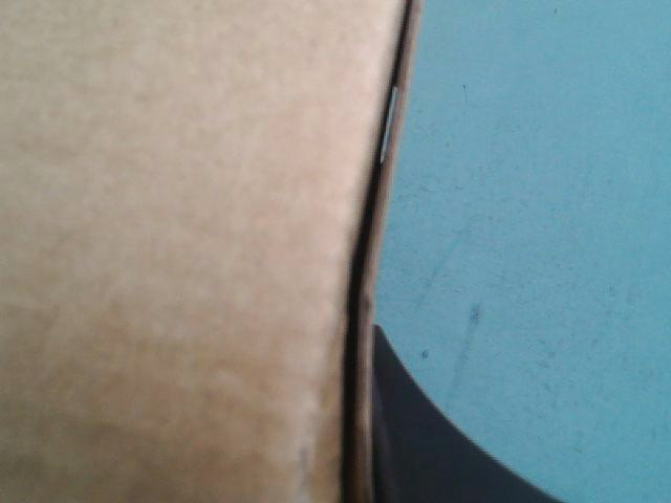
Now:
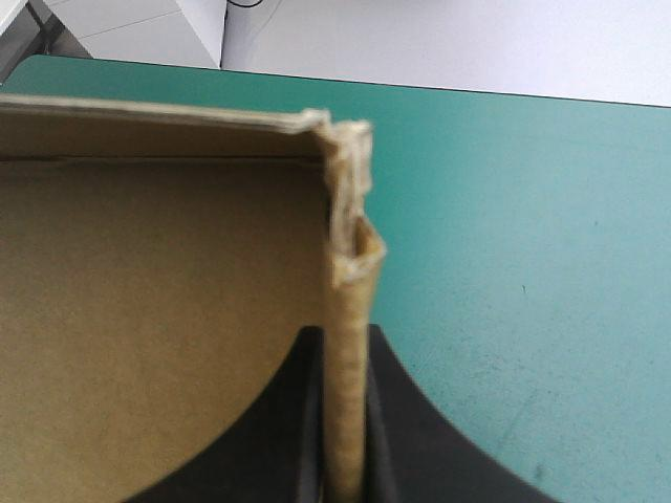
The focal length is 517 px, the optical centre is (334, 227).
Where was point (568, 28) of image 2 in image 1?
out of view
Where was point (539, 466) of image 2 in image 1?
[476, 307]
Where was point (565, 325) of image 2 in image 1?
[513, 136]
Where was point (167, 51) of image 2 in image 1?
out of view
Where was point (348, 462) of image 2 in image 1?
moved
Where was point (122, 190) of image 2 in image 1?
out of view
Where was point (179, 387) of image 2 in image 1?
out of view
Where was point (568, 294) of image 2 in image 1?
[518, 98]
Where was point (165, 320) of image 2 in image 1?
out of view
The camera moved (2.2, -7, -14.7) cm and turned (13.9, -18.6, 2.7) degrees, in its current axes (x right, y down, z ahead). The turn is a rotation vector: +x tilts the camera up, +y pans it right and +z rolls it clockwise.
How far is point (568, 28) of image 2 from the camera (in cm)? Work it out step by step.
In image 1: out of view, so can't triangulate
Depth ≈ 167.5 cm
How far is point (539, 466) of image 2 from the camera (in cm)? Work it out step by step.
In image 1: (476, 307)
Lens distortion: small
Corrected for the turn = (476, 307) rotated by (-13.9, 18.6, -2.7) degrees = (712, 458)
Parallax in x = 712 - 539 = 173 px
Pixels from centre = 712 - 334 = 378 px
Depth = (focal length × move right - pixels from centre × move ahead) / parallax = (517 × 2.2 - 378 × (-14.7)) / 173 = (1137.4 - (-5556.6)) / 173 = 6694 / 173 = 38.7 cm
